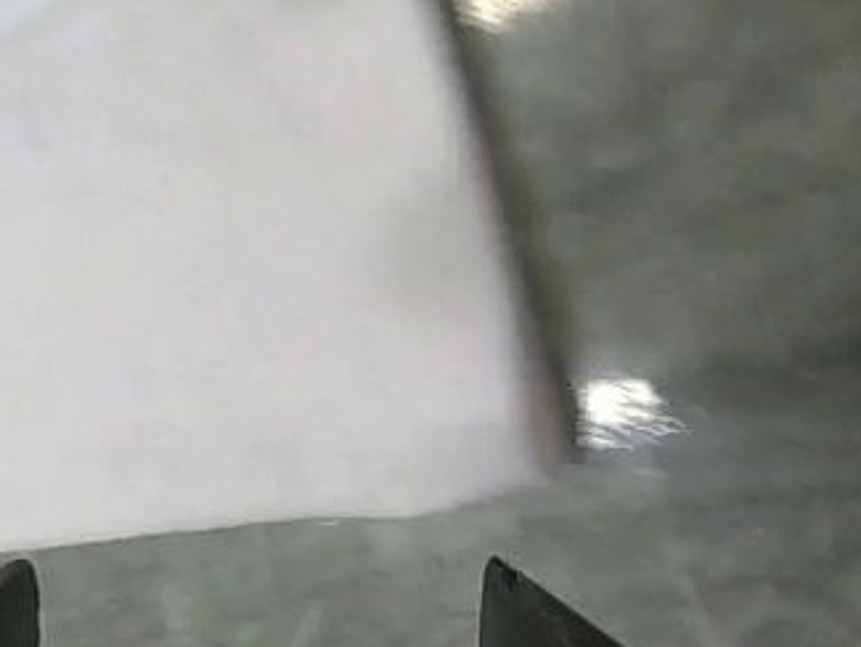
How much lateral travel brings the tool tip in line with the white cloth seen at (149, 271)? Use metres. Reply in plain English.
The TCP must translate sideways to align with the white cloth seen at (149, 271), by 0.026m to the left.

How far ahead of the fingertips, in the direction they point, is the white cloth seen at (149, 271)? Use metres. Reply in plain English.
The forward distance from the fingertips along the tool axis to the white cloth seen at (149, 271) is 0.096m.

